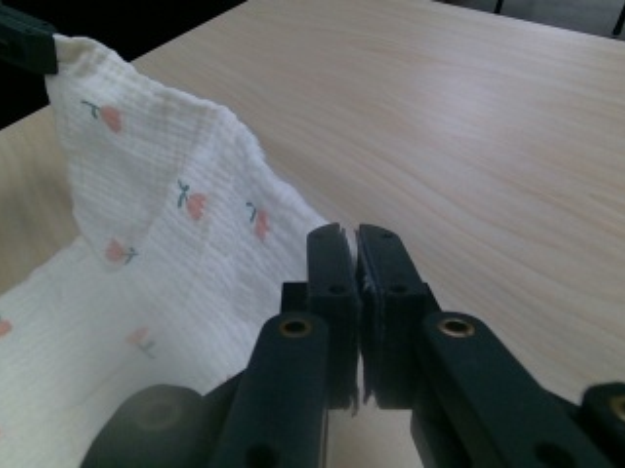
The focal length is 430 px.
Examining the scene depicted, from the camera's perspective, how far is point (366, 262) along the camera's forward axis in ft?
0.295

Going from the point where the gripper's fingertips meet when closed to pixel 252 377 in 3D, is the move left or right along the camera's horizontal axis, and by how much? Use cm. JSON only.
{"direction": "left", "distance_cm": 1.7}

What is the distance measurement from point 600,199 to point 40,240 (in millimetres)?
402

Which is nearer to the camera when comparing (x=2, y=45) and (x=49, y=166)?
(x=2, y=45)

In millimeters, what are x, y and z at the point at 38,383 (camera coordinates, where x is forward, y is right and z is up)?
(249, -163, -89)

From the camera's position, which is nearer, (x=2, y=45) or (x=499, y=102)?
(x=2, y=45)

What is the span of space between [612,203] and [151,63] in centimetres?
50.7

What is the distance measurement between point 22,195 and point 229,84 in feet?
0.737

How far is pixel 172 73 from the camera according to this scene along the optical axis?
49.2cm

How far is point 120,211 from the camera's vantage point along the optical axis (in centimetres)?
27.5

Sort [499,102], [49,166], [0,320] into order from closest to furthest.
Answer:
1. [0,320]
2. [499,102]
3. [49,166]

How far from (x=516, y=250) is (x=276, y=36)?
38.7cm

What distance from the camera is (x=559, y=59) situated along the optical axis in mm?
354

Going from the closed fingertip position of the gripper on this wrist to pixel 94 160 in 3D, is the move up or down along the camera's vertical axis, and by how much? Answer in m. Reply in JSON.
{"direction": "up", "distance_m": 0.052}

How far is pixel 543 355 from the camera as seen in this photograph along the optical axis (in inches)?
7.96

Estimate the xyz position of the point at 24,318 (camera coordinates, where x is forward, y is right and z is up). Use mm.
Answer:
(284, -195, -57)

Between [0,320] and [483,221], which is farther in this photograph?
[0,320]

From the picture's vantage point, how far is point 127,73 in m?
0.226

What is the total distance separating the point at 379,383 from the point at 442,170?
0.798ft

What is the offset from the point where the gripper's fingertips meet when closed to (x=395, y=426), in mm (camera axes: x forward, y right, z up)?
(83, 30, -82)

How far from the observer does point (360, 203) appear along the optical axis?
292 mm

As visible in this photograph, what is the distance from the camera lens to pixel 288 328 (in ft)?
0.231

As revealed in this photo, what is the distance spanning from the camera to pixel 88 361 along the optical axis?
0.251m

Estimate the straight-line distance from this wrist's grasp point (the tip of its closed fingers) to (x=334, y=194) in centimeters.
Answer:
19.4

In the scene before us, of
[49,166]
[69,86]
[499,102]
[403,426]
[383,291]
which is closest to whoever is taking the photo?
[383,291]

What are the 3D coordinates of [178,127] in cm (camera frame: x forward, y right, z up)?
(21.3, -6.7, 5.4)

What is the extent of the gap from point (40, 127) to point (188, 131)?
0.367m
